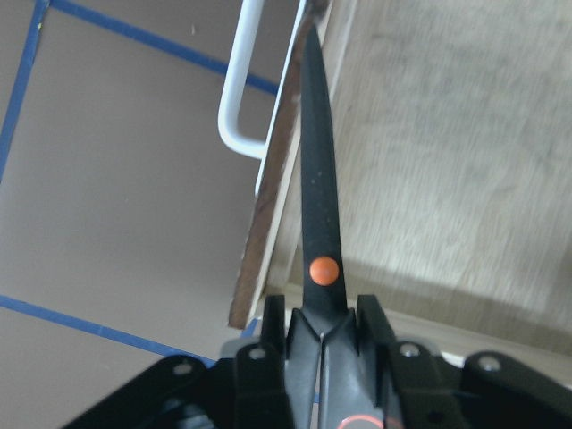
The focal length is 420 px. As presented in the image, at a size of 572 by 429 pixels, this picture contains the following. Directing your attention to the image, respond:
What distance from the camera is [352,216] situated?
250 mm

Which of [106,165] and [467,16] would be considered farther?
[106,165]

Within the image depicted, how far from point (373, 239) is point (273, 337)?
0.141 metres

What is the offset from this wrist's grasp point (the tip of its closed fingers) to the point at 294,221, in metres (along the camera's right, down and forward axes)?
(-0.011, -0.034, 0.063)

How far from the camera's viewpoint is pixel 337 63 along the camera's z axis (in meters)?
0.226

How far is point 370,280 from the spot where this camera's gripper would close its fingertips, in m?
0.100

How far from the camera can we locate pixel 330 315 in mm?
146

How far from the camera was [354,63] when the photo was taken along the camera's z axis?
0.801 ft

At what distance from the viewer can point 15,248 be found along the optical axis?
0.346 m

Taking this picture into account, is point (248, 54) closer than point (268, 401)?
No

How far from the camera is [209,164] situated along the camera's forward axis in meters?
0.345

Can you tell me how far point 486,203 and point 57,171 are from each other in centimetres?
31.9

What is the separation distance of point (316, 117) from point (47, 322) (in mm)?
322

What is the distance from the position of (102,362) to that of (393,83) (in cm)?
32.8

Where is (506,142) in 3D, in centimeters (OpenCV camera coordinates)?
(12.1, -4.0, 23.7)

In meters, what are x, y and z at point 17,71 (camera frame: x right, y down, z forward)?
(-0.216, -0.111, 0.326)

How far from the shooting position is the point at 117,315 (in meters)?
0.358

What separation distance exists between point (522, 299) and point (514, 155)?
0.278ft

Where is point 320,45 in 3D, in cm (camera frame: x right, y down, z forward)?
(1.1, -7.1, 17.6)

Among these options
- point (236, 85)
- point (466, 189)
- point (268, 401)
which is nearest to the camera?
point (268, 401)

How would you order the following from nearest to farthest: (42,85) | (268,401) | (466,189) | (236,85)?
(268,401) < (236,85) < (466,189) < (42,85)

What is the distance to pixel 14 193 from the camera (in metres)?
0.339

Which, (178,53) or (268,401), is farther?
(178,53)

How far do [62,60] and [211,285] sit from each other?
0.708ft

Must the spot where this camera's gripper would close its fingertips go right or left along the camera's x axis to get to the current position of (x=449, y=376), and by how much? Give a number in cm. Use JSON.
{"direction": "right", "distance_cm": 2.7}

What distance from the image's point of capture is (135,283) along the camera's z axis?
1.166 feet

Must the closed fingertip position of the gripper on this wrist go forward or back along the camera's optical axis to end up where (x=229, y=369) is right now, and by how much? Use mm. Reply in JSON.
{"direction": "back", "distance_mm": 54}
